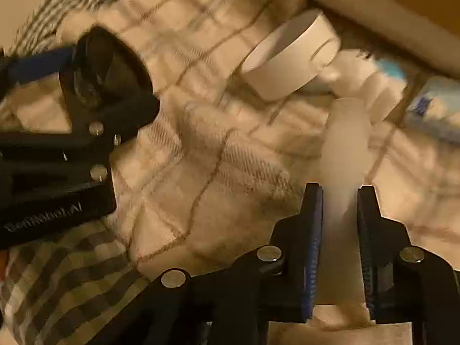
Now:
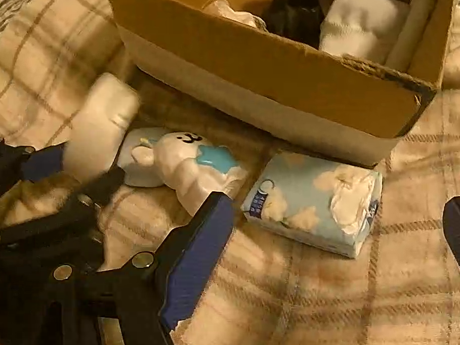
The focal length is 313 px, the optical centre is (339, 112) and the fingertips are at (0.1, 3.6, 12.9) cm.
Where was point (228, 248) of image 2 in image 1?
[394, 140]
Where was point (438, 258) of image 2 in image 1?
out of view
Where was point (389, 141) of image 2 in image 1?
out of view
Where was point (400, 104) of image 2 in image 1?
out of view
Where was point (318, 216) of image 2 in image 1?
out of view
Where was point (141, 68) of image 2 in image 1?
out of view
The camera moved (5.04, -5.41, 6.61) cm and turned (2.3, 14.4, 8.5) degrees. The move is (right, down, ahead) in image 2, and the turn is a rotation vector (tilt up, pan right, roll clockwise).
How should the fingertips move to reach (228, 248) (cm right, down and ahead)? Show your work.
Match in image 1: (394, 140)
Lens distortion: too large to triangulate
Depth by eye ≈ 16.6 cm
Right of the camera ≈ -6.6 cm
Down from the camera ≈ 8.1 cm
Offset = (right, down, depth) − fingertips = (-6.6, 8.1, 16.6) − (0.1, 3.6, 12.9) = (-6.7, 4.5, 3.7) cm
If I closed now, would that point be between the fingertips? no
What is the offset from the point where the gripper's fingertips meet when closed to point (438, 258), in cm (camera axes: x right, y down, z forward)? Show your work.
Match in image 1: out of view, so can't triangulate
Depth by eye ≈ 15.8 cm
Right of the camera ≈ 5.7 cm
Down from the camera ≈ 8.3 cm
Offset = (right, down, depth) − fingertips = (5.7, 8.3, 15.8) − (0.1, 3.6, 12.9) = (5.6, 4.7, 2.9) cm
If I closed now, would that point be between the fingertips? no
